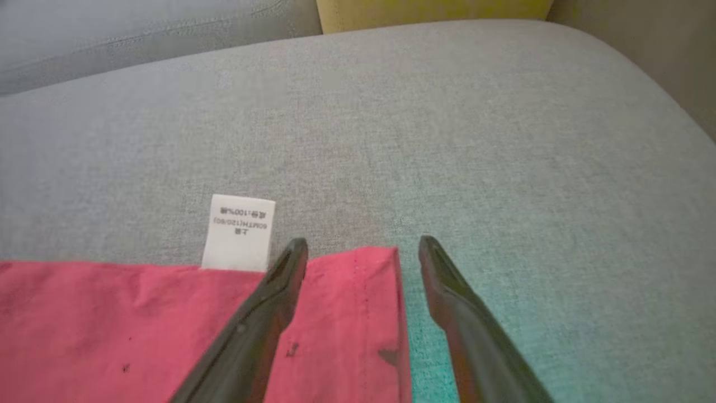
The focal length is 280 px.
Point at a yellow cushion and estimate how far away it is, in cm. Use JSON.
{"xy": [347, 14], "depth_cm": 33.1}
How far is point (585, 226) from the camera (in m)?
0.136
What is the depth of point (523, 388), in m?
0.054
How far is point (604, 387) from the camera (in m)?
0.105
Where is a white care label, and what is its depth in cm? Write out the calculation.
Location: (237, 247)
Endpoints: (234, 269), (242, 197)
Apparent span = sqrt((242 - 234)^2 + (269 - 197)^2) = 72 px
True span: about 3.2 cm
Distance from the camera = focal length * true span / apparent span = 280 * 3.2 / 72 = 12.4 cm
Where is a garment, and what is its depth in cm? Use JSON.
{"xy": [110, 326], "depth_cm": 11.6}
